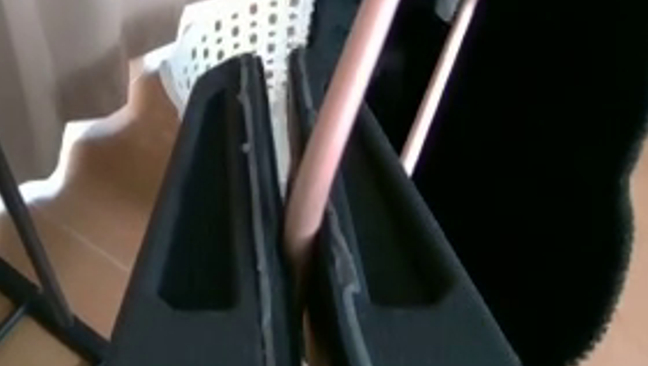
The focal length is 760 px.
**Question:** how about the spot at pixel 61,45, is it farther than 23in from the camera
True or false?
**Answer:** True

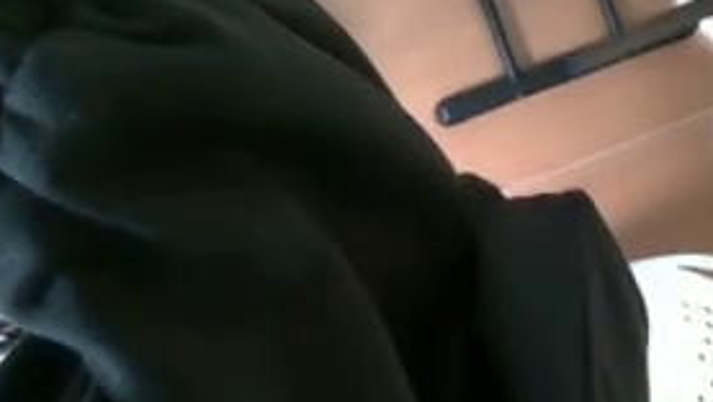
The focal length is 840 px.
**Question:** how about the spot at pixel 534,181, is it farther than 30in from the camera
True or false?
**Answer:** True

